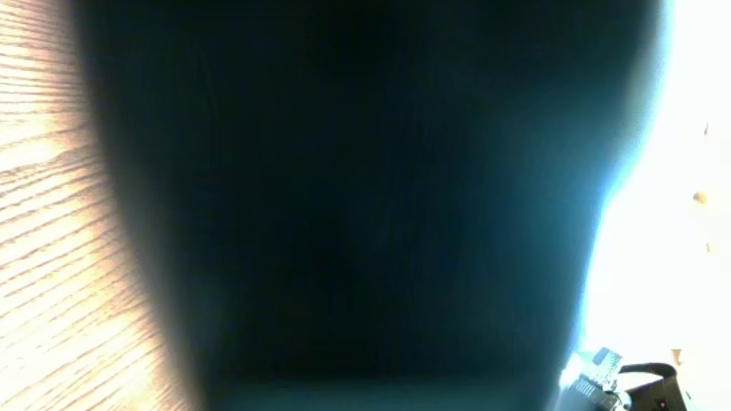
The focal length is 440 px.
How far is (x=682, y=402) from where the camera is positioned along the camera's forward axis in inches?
8.62

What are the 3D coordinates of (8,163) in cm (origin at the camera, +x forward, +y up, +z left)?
(21.4, 2.0, 17.3)

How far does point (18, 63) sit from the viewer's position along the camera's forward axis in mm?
220

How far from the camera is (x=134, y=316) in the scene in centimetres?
29.0

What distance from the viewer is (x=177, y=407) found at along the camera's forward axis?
1.068ft

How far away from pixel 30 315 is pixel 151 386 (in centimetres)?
10.9

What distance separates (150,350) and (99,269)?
73 millimetres

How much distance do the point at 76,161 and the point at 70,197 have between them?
0.85 inches

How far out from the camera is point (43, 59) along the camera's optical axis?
0.234 m

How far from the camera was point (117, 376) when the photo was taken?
0.895 feet

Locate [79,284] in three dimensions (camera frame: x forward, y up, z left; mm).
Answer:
(250, -45, 162)

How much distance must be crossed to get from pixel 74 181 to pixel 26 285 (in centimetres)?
6.1

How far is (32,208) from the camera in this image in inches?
8.84

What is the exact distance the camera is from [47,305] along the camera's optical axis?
0.757 feet

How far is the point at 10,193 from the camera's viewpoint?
21.4 centimetres

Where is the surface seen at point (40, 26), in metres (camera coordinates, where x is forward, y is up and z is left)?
(0.233, 0.097, 0.174)

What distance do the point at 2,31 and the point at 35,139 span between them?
53 mm
